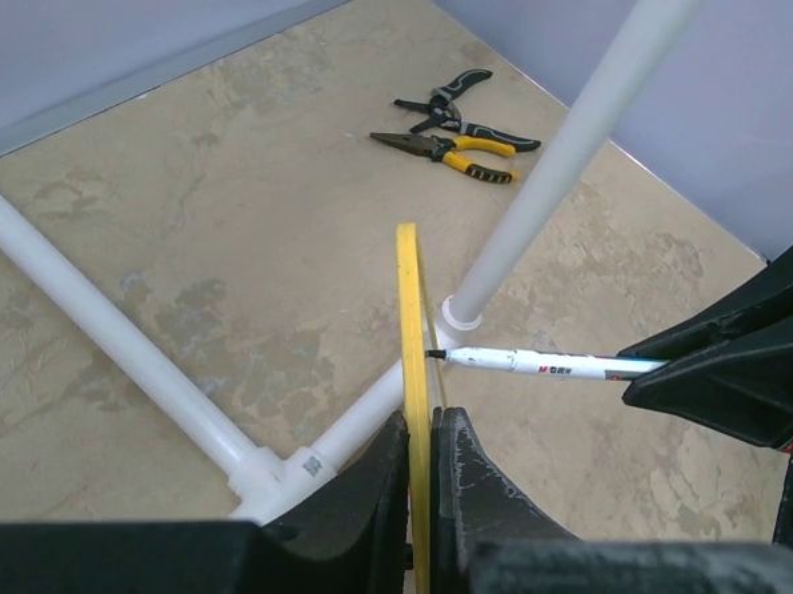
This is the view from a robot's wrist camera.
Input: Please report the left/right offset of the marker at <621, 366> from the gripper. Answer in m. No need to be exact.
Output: Right: 0.08 m.
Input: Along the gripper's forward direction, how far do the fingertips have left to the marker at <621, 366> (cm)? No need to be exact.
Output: 7 cm.
